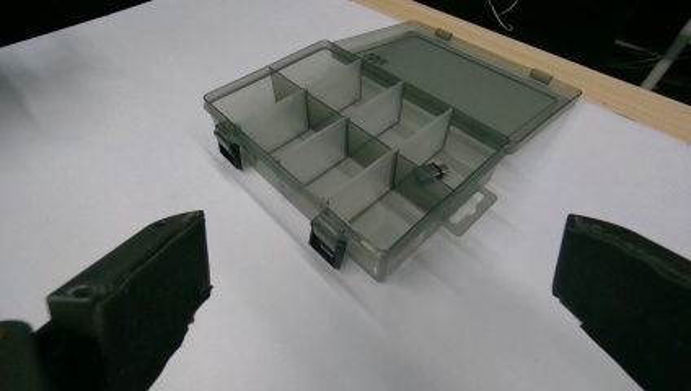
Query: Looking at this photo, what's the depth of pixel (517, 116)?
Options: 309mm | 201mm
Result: 309mm
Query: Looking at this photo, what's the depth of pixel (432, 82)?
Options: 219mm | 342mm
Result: 342mm
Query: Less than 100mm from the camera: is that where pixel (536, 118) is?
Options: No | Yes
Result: No
